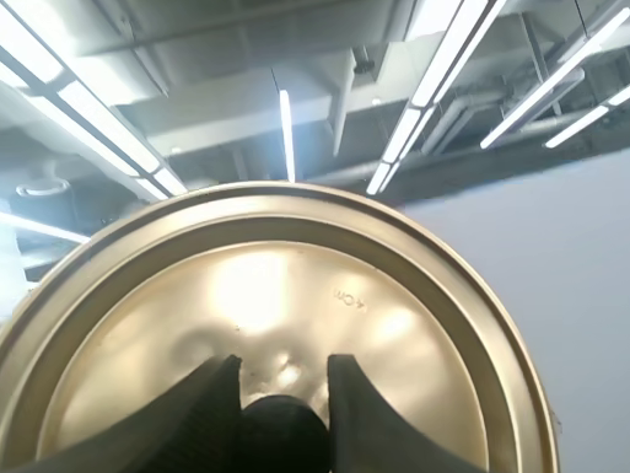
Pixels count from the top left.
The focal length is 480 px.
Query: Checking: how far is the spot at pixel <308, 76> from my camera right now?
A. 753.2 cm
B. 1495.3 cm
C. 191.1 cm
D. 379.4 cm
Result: D
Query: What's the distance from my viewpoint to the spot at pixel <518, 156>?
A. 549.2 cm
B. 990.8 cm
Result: A
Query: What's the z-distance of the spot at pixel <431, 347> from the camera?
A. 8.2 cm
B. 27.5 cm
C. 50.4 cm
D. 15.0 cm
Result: D
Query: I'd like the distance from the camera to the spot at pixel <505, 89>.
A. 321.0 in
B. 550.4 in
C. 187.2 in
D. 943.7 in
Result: C
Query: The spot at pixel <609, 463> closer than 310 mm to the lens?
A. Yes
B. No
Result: B
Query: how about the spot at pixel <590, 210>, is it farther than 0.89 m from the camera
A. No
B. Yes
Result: A
